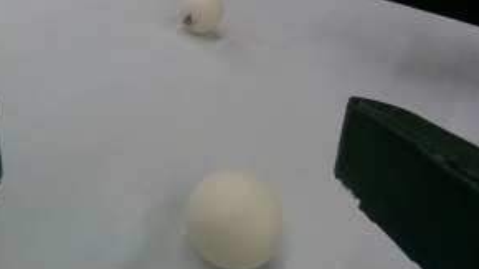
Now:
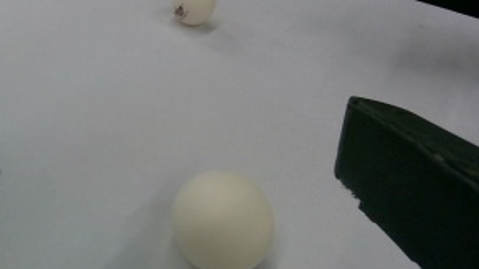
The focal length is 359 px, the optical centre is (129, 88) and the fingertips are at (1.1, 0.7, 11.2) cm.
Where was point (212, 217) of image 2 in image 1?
[224, 215]
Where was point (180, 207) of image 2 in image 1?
[193, 206]
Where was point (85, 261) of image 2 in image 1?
[98, 257]
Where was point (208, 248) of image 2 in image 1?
[221, 244]
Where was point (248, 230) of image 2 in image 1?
[259, 226]
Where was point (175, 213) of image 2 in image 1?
[188, 212]
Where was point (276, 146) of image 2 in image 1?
[284, 149]
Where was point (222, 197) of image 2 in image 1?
[233, 196]
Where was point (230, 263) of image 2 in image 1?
[242, 258]
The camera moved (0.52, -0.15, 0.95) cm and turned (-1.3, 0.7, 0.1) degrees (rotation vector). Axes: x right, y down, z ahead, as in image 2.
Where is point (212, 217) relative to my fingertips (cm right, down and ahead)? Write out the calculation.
Same point in image 1: (224, 215)
Lens distortion: small
Corrected for the turn = (224, 215) rotated by (1.3, -0.7, -0.1) degrees = (219, 205)
Parallax in y = 205 − 217 = -12 px
Pixels from centre = 205 − 88 = 117 px
Depth = (focal length × move down − pixels from centre × move ahead) / parallax = (359 × (-0.15) − 117 × 0.95) / (-12) = (-53.85 − 111.15) / (-12) = -165 / (-12) = 13.8 cm
Right of the camera = (x − centre x) × depth / focal length = (212 − 129) × 13.8 / 359 = 3.2 cm
Down from the camera = (y − centre y) × depth / focal length = (217 − 88) × 13.8 / 359 = 5.0 cm
From the fingertips = (right, down, depth) − fingertips = (3.2, 5.0, 13.8) − (1.1, 0.7, 11.2) = (2.1, 4.3, 2.6) cm
Between the fingers? no
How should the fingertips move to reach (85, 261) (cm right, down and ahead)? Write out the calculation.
Same point in image 1: (98, 257)
Lens distortion: small
Corrected for the turn = (98, 257) rotated by (1.3, -0.7, -0.1) degrees = (94, 247)
Parallax in y = 247 − 261 = -14 px
Pixels from centre = 247 − 88 = 159 px
Depth = (focal length × move down − pixels from centre × move ahead) / parallax = (359 × (-0.15) − 159 × 0.95) / (-14) = (-53.85 − 151.05) / (-14) = -204.9 / (-14) = 14.6 cm
Right of the camera = (x − centre x) × depth / focal length = (85 − 129) × 14.6 / 359 = -1.8 cm
Down from the camera = (y − centre y) × depth / focal length = (261 − 88) × 14.6 / 359 = 7.0 cm
From the fingertips = (right, down, depth) − fingertips = (-1.8, 7.0, 14.6) − (1.1, 0.7, 11.2) = (-2.9, 6.3, 3.4) cm
Between the fingers? no
